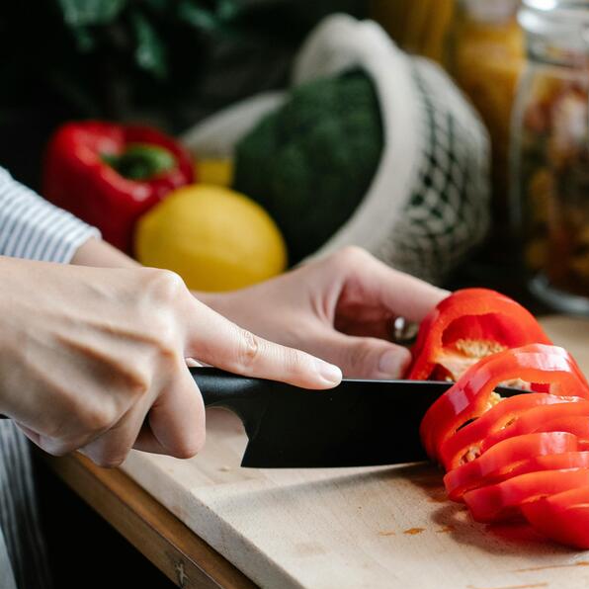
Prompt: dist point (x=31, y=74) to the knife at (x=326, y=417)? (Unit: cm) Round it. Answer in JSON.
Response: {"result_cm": 46}

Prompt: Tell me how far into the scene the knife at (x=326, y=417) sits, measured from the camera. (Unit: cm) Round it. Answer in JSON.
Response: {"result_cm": 68}

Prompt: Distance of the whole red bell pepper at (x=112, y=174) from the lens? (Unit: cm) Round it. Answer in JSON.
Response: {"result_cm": 97}

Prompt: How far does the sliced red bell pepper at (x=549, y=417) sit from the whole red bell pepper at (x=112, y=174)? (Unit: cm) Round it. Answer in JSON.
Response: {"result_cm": 41}

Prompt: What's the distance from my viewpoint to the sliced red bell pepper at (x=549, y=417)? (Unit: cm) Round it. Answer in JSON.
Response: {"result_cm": 65}

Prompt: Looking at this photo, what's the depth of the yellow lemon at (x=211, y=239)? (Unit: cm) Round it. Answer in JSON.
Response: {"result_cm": 89}

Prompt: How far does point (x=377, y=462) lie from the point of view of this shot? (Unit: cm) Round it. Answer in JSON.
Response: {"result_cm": 69}

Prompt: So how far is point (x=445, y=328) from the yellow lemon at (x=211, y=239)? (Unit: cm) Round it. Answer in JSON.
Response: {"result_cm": 22}

